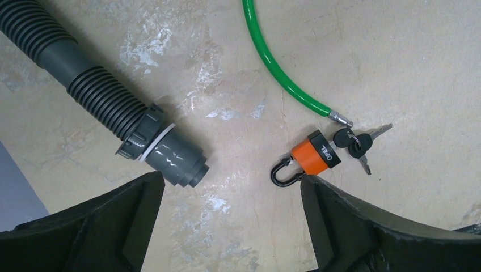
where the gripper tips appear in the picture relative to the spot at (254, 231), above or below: Above
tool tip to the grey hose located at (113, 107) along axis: 10.5 cm
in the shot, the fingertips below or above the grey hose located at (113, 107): Below
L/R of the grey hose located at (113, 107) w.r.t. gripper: Left
